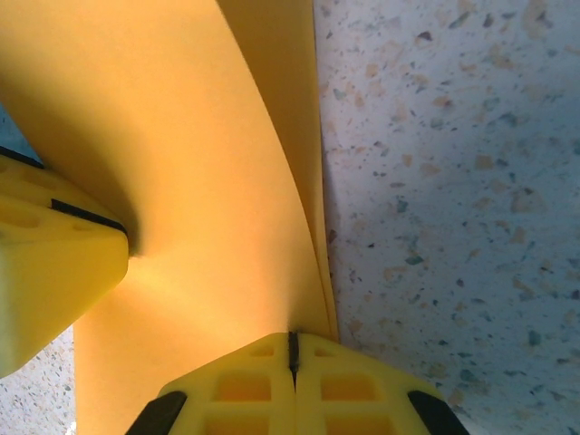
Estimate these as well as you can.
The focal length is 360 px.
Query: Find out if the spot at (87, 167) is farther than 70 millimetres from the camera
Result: Yes.
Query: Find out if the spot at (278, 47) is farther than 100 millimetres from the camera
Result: No.
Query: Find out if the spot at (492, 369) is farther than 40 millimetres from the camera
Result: Yes.
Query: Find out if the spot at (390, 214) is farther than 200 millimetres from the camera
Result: No.
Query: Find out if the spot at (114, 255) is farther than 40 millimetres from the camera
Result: Yes.
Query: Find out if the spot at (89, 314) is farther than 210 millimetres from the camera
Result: No.
